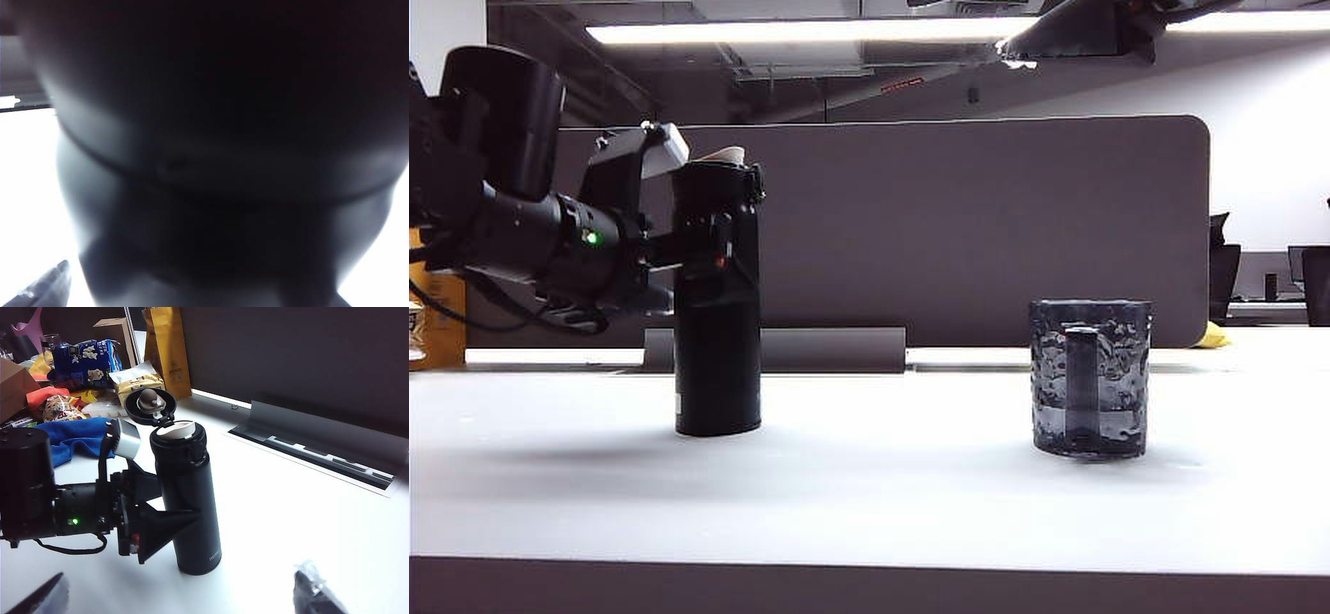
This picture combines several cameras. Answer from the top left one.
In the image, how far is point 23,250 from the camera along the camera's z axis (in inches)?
7.94

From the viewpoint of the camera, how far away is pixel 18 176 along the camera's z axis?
0.835 feet

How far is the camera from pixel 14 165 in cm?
26.4

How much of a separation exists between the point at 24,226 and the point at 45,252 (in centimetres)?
3.1

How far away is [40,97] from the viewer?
0.36 m

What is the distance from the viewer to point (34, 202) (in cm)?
23.4

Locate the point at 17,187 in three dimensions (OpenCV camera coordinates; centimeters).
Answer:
(-16.1, 2.8, 24.5)

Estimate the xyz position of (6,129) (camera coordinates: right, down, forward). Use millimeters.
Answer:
(-211, -26, 302)

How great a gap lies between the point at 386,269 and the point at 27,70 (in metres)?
0.46

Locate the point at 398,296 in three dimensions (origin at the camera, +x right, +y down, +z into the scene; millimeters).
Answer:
(138, 103, 211)

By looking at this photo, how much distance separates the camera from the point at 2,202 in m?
0.23

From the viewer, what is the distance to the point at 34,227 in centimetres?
21.7

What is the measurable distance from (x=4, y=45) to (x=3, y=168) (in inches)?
7.65

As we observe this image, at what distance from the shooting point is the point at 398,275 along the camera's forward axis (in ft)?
0.74

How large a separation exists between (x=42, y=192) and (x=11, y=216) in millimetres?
29

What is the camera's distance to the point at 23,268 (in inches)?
7.58

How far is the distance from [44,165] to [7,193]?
40 millimetres

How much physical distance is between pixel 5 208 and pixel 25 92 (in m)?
0.19
